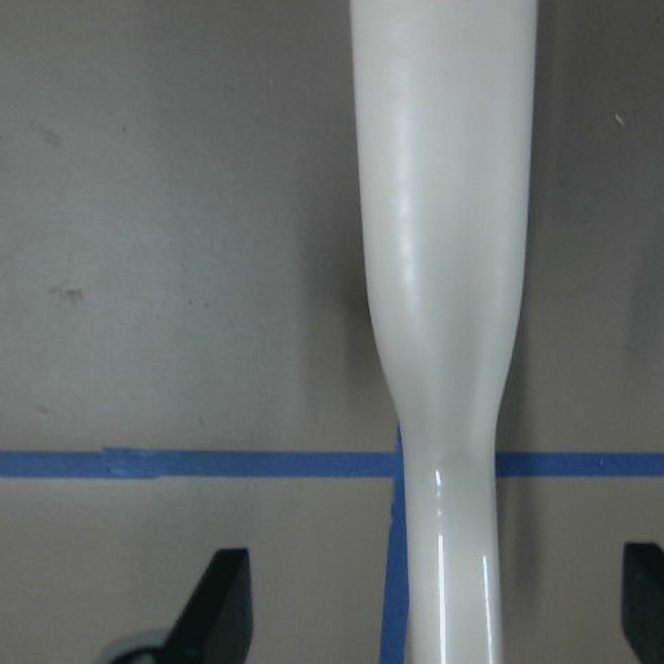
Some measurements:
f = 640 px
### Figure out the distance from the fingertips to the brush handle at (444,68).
117 millimeters

